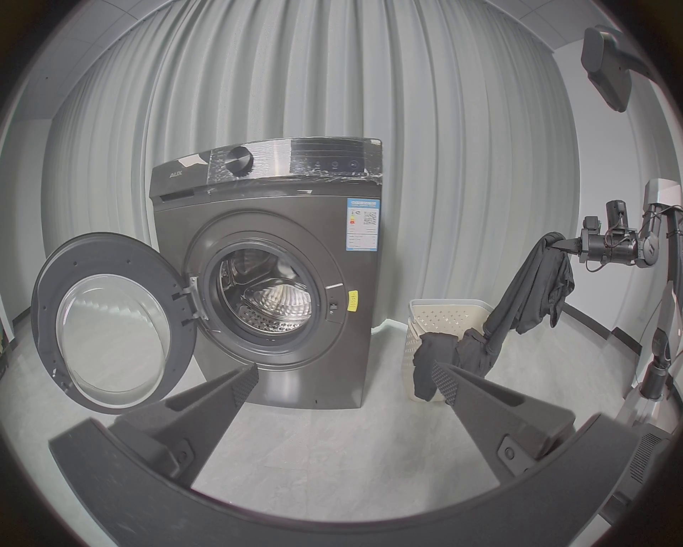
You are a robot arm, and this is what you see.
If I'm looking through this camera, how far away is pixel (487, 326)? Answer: 47.5cm.
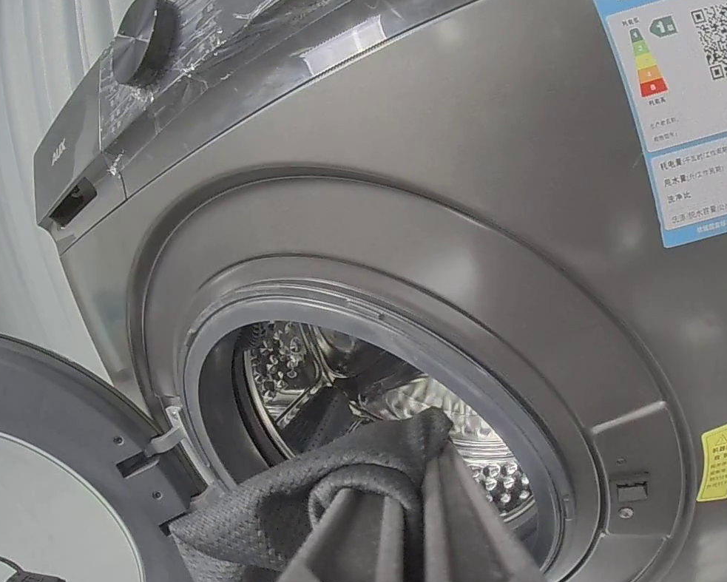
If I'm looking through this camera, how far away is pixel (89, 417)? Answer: 31.7cm.
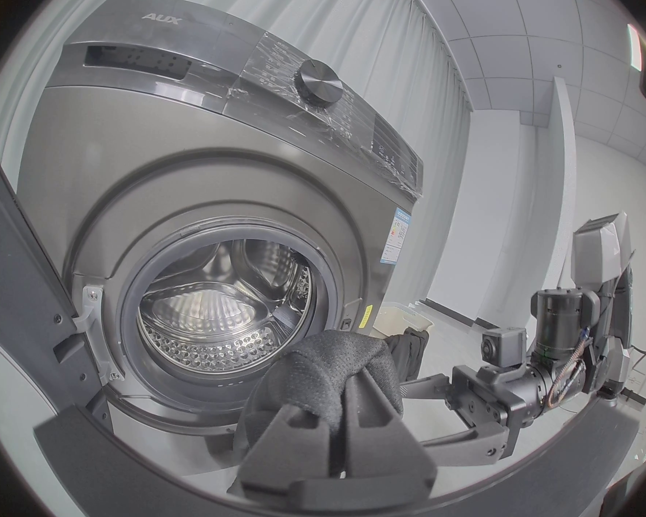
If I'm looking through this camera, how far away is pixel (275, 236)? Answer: 22.0cm.
